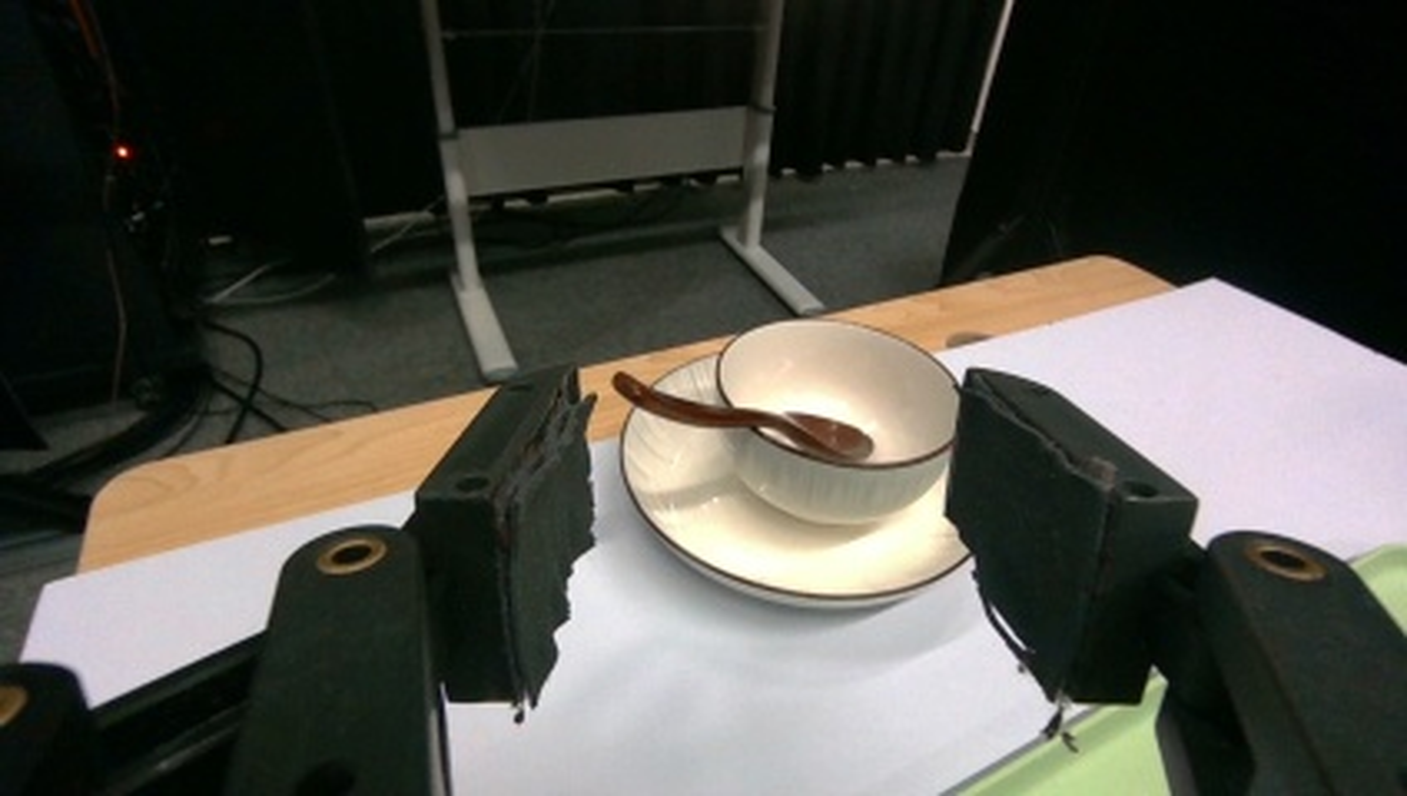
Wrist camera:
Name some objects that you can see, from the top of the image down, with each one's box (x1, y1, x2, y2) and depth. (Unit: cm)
white metal stand: [421, 0, 823, 381]; 165.5 cm
black curtain: [773, 0, 1002, 172]; 234.0 cm
white bowl: [717, 318, 959, 524]; 36.2 cm
white plate: [621, 358, 969, 607]; 36.3 cm
brown wooden spoon: [611, 371, 873, 461]; 35.0 cm

